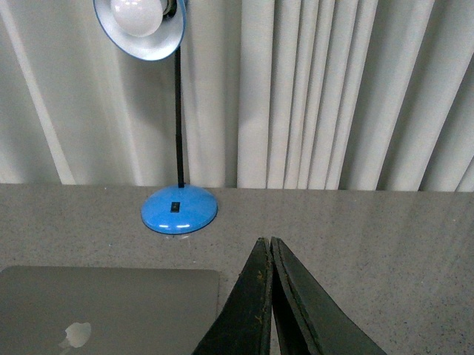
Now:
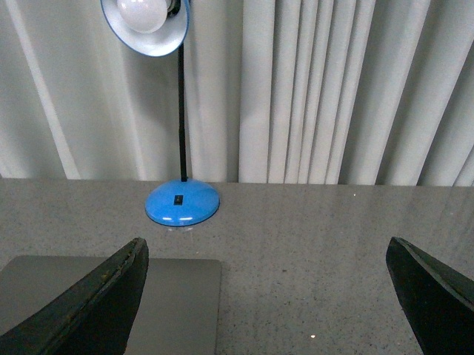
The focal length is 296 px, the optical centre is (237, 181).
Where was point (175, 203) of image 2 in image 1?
[172, 210]
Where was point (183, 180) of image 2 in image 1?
[180, 185]
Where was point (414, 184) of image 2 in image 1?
[416, 190]
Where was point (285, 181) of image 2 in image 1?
[284, 187]
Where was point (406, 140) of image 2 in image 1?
[408, 144]
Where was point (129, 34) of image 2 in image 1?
[123, 38]
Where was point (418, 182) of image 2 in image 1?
[419, 187]
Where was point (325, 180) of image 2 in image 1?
[325, 185]
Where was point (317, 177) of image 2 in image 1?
[317, 183]
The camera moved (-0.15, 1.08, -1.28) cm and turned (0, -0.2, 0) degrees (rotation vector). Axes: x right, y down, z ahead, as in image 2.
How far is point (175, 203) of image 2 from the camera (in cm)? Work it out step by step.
Same point in image 1: (172, 210)
Lens distortion: small
With the camera's turn undone = (172, 210) rotated by (0, 0.2, 0) degrees = (173, 210)
Disparity in y = 210 - 203 = 7 px, too small to triangulate
Depth by eye ≈ 52.2 cm
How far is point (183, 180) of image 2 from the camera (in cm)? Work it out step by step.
Same point in image 1: (180, 185)
Lens distortion: small
With the camera's turn undone = (180, 185) rotated by (0, 0.2, 0) degrees = (181, 185)
Disparity in y = 185 - 180 = 5 px, too small to triangulate
Depth by eye ≈ 58.2 cm
